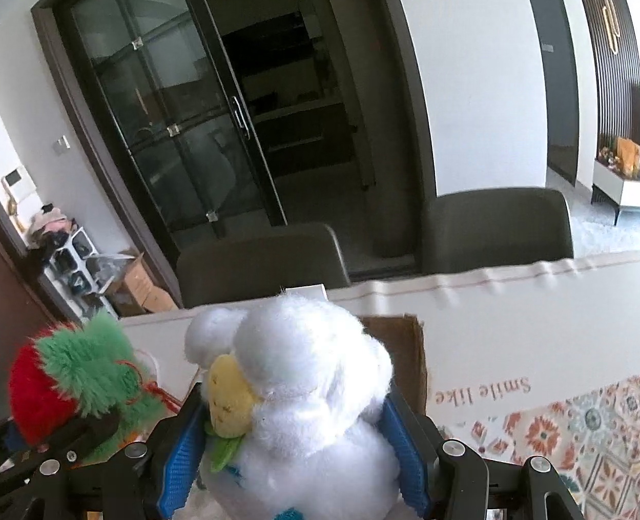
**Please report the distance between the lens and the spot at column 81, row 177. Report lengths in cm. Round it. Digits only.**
132

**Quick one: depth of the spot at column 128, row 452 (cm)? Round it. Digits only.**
6

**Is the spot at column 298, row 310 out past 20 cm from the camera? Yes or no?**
no

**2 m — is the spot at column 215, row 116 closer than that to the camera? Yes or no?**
yes

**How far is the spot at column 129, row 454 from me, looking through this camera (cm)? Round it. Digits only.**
6

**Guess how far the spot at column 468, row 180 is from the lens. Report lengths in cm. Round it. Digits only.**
129

